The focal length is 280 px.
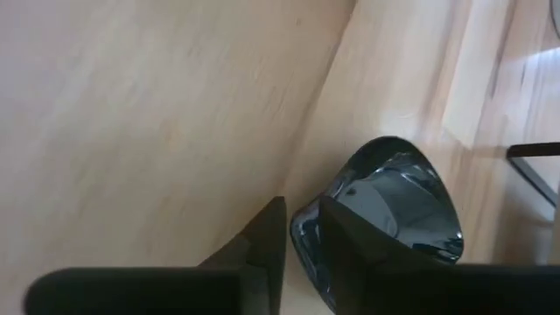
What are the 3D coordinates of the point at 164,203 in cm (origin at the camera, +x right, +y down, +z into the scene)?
(-4.0, 1.5, 10.0)

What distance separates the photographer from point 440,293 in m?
0.042

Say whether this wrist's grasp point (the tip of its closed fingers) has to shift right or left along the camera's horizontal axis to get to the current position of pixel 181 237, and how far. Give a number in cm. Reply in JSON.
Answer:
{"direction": "left", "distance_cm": 4.6}

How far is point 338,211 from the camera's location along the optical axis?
9.0 cm

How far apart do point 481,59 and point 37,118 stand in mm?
268

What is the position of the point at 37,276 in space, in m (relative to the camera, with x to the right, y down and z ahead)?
(-0.071, 0.034, 0.083)

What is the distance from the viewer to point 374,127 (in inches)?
6.08

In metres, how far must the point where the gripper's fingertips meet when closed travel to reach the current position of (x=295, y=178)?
0.022

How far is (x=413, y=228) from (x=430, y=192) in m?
0.019

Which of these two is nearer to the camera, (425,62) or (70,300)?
(70,300)

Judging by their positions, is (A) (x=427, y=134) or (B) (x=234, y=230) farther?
(A) (x=427, y=134)

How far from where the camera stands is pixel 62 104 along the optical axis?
8.6 centimetres

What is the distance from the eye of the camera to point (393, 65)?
163 mm

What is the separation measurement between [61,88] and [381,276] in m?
0.103

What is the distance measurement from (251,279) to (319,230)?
7.1 cm

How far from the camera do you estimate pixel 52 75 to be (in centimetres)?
8.5

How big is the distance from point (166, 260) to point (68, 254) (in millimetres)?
29

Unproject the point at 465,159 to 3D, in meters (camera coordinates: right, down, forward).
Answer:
(0.133, 0.000, 0.200)

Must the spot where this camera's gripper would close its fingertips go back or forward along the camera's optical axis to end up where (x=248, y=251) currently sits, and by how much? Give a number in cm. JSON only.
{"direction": "back", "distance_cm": 4.6}

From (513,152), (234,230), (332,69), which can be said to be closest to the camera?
(234,230)

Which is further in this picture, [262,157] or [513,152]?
[513,152]

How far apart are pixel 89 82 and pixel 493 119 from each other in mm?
264

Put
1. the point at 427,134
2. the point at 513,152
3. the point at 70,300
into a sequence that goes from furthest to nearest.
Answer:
the point at 513,152 → the point at 427,134 → the point at 70,300

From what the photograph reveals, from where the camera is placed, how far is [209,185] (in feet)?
0.357

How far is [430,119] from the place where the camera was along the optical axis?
0.591 ft

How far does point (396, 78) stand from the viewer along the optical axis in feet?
0.539

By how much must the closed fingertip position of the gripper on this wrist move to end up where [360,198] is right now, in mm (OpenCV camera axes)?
(24, -2, 11)
